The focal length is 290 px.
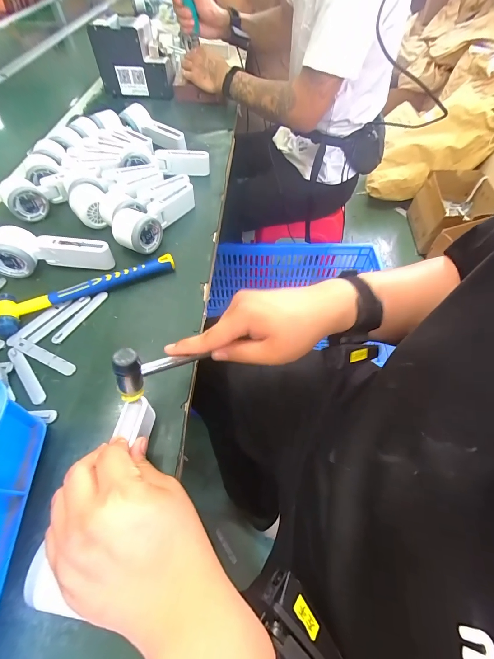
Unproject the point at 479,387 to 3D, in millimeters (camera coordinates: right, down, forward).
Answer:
(167, 41, 210)

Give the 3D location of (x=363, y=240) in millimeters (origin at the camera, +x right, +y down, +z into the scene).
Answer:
(634, -486, 1602)

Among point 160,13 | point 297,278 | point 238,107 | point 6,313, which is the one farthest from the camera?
point 160,13

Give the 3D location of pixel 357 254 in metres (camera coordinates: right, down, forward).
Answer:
(0.379, -0.256, 1.009)

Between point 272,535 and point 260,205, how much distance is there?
898 millimetres

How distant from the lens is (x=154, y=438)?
32.8 cm

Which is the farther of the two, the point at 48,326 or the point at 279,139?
the point at 279,139

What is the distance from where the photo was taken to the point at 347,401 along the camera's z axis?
35.5 cm

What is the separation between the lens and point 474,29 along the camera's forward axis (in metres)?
1.816

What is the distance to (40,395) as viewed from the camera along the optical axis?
345 millimetres

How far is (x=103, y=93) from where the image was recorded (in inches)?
32.54

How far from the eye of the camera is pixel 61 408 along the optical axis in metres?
0.339

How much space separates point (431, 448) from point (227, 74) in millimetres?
882

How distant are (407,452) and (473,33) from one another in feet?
9.096

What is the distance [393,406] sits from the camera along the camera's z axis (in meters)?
0.274

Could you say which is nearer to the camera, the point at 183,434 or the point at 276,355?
the point at 276,355

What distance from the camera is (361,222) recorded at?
185.4 centimetres

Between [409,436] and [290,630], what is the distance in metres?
0.169

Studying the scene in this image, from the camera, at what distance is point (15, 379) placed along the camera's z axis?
35.5 cm

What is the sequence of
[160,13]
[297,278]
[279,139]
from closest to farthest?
1. [279,139]
2. [297,278]
3. [160,13]

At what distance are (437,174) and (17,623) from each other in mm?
1962

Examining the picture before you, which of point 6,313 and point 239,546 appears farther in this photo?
point 239,546

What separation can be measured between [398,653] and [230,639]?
0.105m
